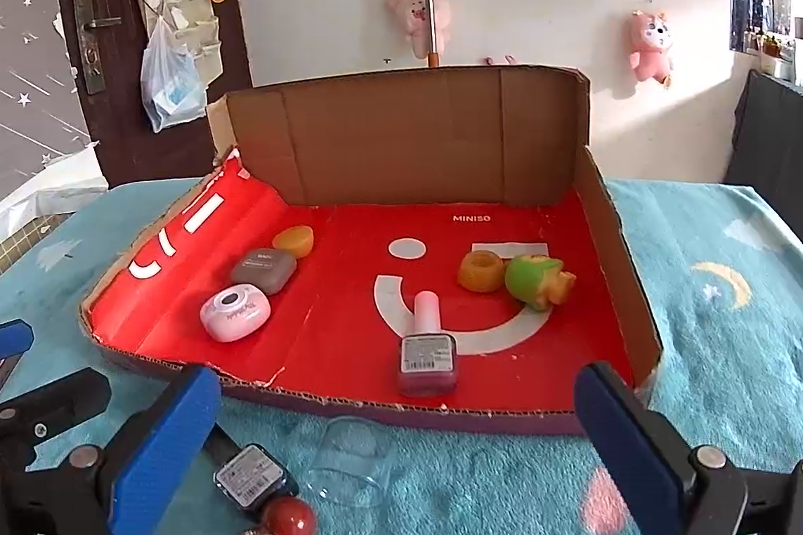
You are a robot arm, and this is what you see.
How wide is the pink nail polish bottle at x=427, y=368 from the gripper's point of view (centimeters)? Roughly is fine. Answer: 3 centimeters
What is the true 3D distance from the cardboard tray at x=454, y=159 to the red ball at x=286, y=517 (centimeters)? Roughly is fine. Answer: 33 centimeters
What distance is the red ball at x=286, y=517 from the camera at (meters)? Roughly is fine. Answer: 0.17 meters
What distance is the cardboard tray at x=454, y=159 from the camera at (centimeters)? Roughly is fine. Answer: 40 centimeters
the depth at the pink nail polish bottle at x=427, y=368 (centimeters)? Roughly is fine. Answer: 24 centimeters
